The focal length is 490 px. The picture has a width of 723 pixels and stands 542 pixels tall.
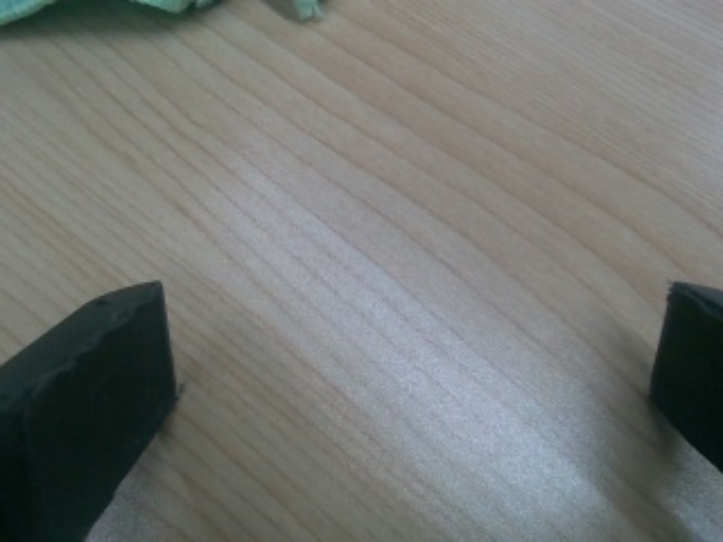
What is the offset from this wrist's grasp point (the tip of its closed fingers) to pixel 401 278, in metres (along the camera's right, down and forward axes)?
(-0.002, -0.005, -0.006)

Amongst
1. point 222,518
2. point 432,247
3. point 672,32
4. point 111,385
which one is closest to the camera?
point 111,385

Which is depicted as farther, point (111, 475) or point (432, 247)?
point (432, 247)

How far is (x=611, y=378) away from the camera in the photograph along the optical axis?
0.315 ft

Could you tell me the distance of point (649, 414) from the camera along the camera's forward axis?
3.66 inches

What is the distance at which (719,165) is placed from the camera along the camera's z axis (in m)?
0.119

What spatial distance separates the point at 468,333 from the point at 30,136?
119 mm

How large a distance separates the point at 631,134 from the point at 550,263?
0.046 meters

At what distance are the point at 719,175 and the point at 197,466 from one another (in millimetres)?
134

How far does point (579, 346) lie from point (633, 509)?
0.099 feet

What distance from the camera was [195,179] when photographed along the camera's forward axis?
0.119 meters

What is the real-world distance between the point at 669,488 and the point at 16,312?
0.133 metres

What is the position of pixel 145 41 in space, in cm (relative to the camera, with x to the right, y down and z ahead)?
(-6.2, -6.6, 14.1)

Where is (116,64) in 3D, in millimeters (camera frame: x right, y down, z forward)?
(-68, -58, 137)

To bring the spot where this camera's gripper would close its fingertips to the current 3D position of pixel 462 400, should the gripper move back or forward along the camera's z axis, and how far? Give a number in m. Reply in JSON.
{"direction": "back", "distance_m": 0.018}

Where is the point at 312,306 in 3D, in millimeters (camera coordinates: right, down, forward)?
(-10, 7, 104)

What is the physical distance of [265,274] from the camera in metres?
0.107

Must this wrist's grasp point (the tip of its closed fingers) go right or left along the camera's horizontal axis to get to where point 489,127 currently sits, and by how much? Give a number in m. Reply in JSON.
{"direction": "right", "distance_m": 0.022}

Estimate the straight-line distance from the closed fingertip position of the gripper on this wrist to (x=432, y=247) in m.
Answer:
0.013

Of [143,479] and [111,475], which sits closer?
[111,475]

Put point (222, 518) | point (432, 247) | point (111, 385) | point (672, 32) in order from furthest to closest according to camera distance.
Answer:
point (672, 32)
point (432, 247)
point (222, 518)
point (111, 385)

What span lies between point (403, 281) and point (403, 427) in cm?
3.1

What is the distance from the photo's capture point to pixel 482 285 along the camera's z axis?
0.346ft

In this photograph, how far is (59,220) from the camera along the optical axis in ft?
0.375

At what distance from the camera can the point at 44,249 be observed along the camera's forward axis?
11.1 cm

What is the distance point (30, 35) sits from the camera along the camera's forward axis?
143mm

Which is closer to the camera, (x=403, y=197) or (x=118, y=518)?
(x=118, y=518)
